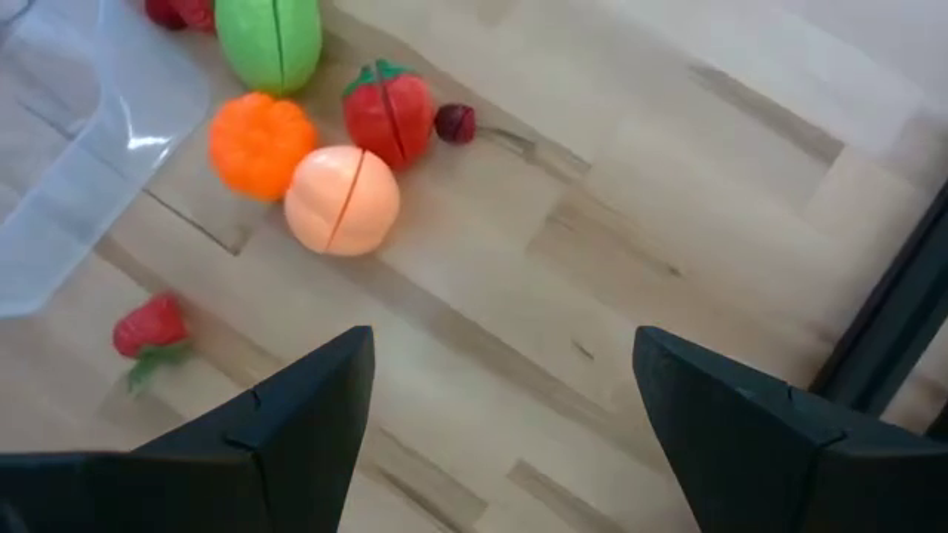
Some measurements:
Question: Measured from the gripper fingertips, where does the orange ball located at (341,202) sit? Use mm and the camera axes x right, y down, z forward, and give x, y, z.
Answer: [-67, -46, 99]

